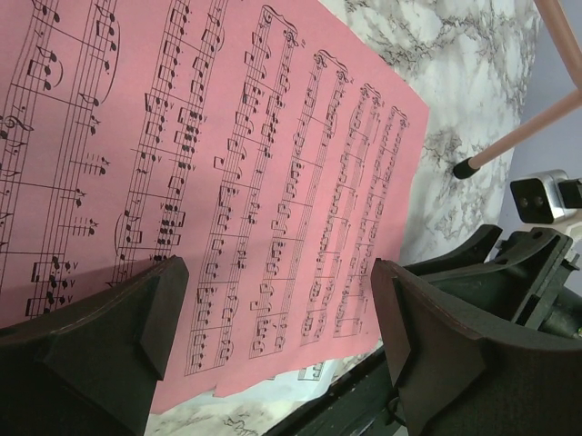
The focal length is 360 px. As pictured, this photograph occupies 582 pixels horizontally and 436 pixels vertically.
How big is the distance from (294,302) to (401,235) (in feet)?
0.489

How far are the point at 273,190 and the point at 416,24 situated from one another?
0.608ft

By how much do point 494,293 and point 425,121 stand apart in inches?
6.06

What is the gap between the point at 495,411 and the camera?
0.210 feet

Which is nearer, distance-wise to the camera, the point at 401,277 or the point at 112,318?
the point at 112,318

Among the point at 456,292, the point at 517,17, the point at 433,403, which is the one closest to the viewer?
the point at 433,403

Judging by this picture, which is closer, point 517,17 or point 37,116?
point 37,116

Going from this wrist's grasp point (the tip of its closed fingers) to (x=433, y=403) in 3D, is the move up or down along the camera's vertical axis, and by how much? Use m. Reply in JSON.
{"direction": "down", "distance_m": 0.026}

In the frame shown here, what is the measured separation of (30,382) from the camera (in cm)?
6.2

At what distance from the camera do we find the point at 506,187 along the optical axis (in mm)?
644

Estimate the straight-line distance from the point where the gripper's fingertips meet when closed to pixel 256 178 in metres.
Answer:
0.051

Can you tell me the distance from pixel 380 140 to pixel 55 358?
236 mm

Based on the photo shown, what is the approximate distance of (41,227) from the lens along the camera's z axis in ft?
0.368

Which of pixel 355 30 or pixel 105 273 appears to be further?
pixel 355 30

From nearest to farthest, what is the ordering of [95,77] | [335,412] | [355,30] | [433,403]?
1. [433,403]
2. [95,77]
3. [355,30]
4. [335,412]

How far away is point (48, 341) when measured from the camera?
67 mm

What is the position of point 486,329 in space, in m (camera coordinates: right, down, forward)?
(0.041, 0.023, 0.076)

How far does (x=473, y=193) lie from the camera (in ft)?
1.587

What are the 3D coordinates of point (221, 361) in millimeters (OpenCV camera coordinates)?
(-38, 72, 186)

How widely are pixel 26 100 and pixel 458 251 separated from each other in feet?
1.028

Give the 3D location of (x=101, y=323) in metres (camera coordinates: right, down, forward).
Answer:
(-0.046, 0.024, 0.084)

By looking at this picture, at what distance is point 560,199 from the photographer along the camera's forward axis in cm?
28.2

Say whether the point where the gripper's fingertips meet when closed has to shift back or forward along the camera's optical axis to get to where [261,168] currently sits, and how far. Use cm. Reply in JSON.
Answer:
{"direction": "forward", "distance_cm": 3.0}

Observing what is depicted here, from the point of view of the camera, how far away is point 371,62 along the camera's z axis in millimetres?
230

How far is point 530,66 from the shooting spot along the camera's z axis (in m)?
0.581

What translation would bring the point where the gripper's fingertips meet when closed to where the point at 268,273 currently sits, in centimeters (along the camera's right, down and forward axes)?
(-0.7, 1.0, 5.1)

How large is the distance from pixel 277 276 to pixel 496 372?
0.152 meters
